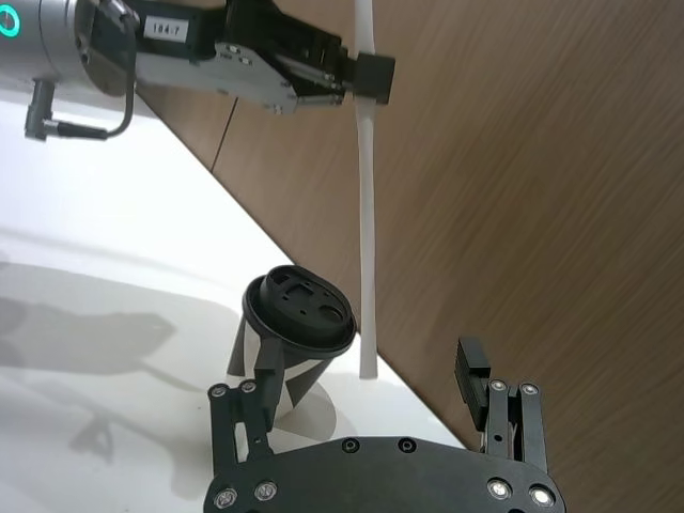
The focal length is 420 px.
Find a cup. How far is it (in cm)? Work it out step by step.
Location: (295, 312)
Endpoints: (243, 308), (326, 366)
Apparent span = √((326 - 243)² + (366 - 308)²) = 101 px
Physical span ≈ 7.4 cm
Distance = focal length · physical span / apparent span = 420 · 7.4 / 101 = 30.8 cm
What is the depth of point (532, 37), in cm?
36.8
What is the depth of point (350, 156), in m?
0.513
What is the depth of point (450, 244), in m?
0.428
